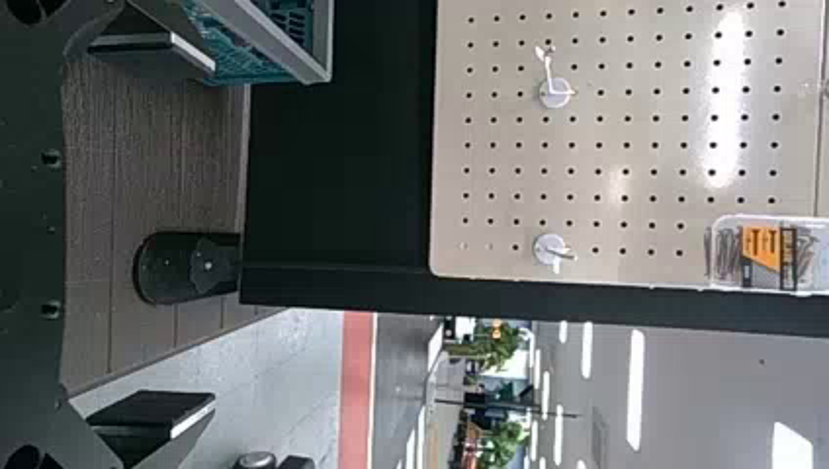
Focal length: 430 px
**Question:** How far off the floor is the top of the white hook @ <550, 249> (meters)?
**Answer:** 0.409

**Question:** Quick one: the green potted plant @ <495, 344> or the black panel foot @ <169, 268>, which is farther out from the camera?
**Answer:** green potted plant

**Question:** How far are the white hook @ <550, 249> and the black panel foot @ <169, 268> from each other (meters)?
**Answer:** 0.400

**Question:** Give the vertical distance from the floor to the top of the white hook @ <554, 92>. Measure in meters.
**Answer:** 0.406

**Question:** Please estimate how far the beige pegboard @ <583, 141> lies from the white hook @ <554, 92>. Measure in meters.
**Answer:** 0.063

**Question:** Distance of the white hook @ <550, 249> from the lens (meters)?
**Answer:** 0.468

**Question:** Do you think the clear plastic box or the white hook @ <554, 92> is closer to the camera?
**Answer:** clear plastic box

